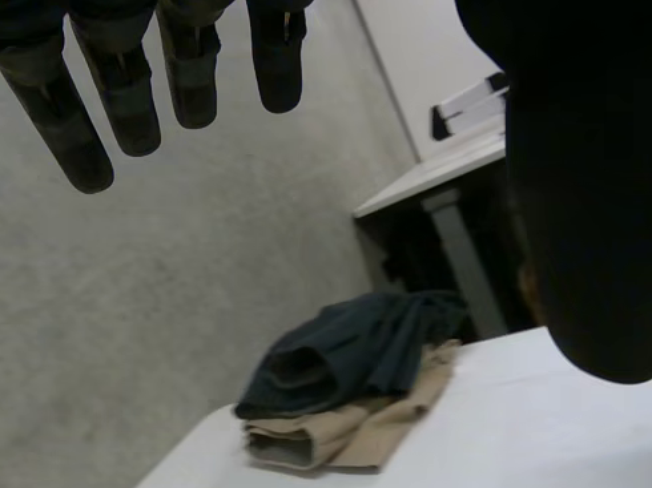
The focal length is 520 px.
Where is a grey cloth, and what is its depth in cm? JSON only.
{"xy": [359, 350], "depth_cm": 56.3}
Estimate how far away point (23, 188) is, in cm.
75.9
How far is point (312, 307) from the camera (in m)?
1.359
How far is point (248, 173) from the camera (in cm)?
128.5
